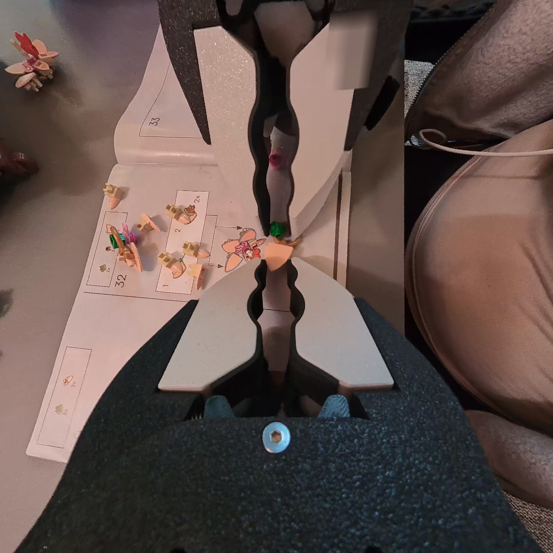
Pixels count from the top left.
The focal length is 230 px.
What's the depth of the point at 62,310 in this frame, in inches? It's roughly 6.2 in from the lens.
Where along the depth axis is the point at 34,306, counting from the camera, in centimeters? Approximately 15.9 cm.
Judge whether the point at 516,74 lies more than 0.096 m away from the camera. Yes
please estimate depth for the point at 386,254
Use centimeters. It's roughly 14.5 cm from the lens.
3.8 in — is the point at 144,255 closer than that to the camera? No
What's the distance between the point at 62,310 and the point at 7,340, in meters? ~0.041 m
